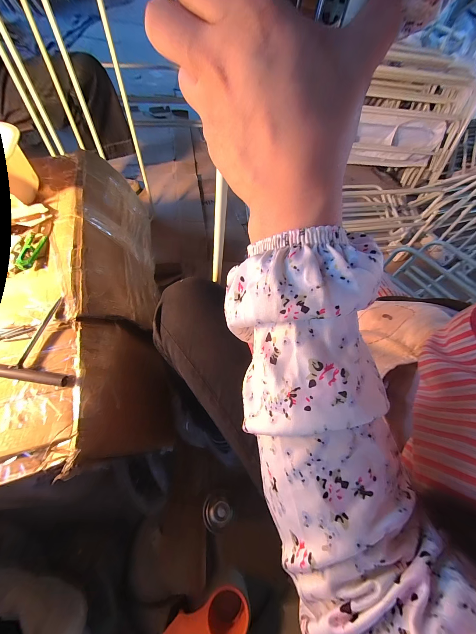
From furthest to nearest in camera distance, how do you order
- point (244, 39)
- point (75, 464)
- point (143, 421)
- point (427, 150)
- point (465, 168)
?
point (465, 168) > point (427, 150) > point (143, 421) > point (75, 464) > point (244, 39)

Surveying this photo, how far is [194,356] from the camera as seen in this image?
286mm

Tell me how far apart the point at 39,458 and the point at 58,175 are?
0.470 meters

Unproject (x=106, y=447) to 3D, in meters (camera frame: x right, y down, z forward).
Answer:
(-0.146, 0.145, 0.258)

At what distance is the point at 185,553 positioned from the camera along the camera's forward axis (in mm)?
497

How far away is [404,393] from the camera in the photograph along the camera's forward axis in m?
0.239

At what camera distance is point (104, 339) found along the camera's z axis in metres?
0.309

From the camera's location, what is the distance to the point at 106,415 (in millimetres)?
265

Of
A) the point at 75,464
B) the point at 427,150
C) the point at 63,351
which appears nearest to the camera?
the point at 75,464

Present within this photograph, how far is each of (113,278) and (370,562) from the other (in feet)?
1.378

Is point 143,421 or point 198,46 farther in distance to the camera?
point 143,421

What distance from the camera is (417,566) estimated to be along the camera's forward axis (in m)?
0.091

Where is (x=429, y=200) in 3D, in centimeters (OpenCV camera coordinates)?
(88.1, -53.8, 106.8)

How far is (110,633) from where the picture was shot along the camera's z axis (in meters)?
0.412

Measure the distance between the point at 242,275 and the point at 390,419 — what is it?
0.726 feet

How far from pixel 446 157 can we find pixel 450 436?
4.927 ft

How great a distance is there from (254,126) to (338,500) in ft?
0.574

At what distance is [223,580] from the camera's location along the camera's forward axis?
18.74 inches

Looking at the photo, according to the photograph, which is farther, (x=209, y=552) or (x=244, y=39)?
(x=209, y=552)

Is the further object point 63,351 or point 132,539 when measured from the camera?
point 132,539

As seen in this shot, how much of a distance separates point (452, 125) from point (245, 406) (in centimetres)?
156.5

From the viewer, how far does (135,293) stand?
0.416 m

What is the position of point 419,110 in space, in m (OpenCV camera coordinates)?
(0.791, -0.898, 1.012)
